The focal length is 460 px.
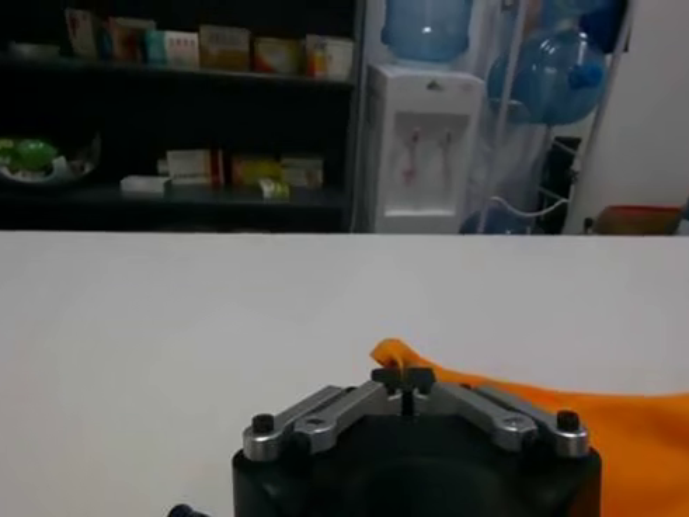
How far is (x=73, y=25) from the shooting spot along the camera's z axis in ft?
4.625

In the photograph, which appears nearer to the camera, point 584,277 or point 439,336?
point 439,336

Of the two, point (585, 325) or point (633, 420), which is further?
point (585, 325)

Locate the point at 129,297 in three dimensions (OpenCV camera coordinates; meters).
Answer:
(-0.186, 0.034, 0.414)

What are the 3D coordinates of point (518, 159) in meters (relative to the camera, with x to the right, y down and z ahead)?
(0.698, -0.395, 1.813)

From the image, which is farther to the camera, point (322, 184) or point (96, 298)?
point (322, 184)

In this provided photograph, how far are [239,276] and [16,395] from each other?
0.194m

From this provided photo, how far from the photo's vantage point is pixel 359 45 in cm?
133.6

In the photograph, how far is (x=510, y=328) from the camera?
40.2 cm

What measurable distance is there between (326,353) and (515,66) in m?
1.314

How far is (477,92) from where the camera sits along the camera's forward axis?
131.8cm

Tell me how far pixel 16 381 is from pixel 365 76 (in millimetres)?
1353

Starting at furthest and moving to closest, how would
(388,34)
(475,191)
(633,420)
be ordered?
(475,191) > (388,34) > (633,420)

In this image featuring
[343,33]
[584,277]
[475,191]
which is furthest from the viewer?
[475,191]

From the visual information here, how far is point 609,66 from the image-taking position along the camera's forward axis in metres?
1.345

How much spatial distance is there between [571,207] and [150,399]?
1.599 m

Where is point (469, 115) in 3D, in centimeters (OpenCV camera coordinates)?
(37.1, -42.0, 135.1)

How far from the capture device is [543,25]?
136.3cm

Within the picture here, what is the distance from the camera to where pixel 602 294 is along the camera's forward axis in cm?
46.1

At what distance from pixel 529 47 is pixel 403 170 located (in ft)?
1.744

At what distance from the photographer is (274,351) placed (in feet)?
1.179

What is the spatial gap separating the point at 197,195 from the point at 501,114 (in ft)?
3.226

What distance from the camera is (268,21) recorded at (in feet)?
4.970
